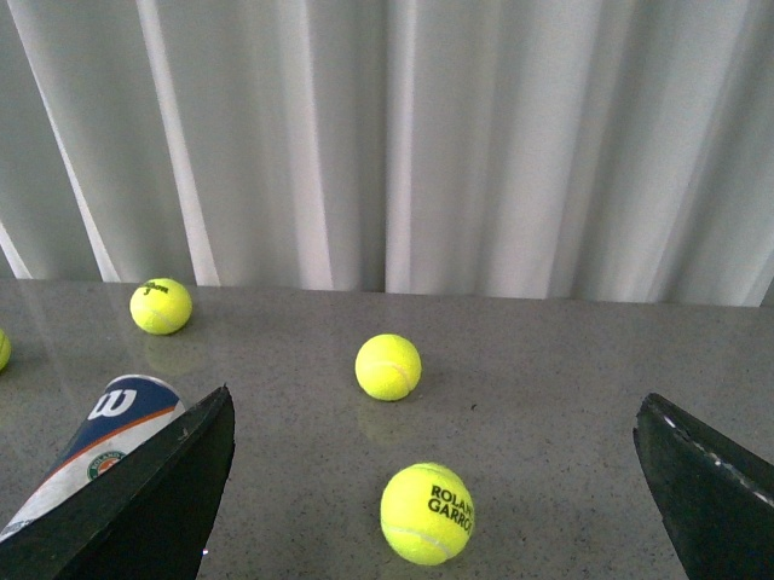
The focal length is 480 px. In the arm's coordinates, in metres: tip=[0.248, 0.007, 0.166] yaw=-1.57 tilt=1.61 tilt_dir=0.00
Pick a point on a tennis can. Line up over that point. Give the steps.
Tennis can: pixel (107, 436)
Going straight down, the gripper lands: below the image
Gap right in the image ≈ -0.222 m
Gap up in the image ≈ 0.186 m
Image right, in the arm's axes = (cos(yaw), sin(yaw)) = (cos(-1.57), sin(-1.57)) = (0.001, -1.000)
Image up, in the arm's axes = (-sin(yaw), cos(yaw)) = (1.000, 0.001)
Move = gap right × image right + gap up × image up = -0.222 × (0.001, -1.000) + 0.186 × (1.000, 0.001) = (0.186, 0.222) m
Target = tip + move = (0.248, 0.007) + (0.186, 0.222) = (0.434, 0.229) m
Length of the move = √(0.186² + 0.222²) = 0.290 m
Lined up already (within 0.02 m)? 0.290 ≥ 0.02, so no
